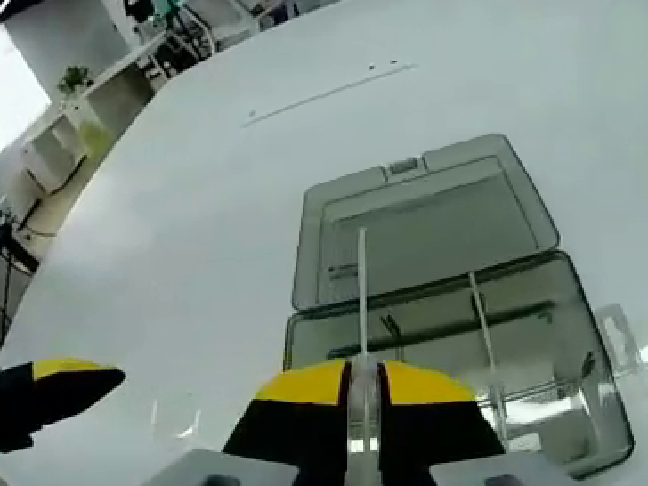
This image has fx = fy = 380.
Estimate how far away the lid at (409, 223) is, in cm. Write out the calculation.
Real span ≈ 16.6 cm
Edges: (298, 255), (534, 188)
Apparent span = √((534 − 298)² + (255 − 188)²) = 245 px
Distance from the camera = focal length × real span ÷ apparent span = 380 × 16.6 ÷ 245 = 25.7 cm
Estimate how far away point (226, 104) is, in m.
0.67
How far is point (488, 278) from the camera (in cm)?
19.0
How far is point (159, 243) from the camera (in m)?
0.41
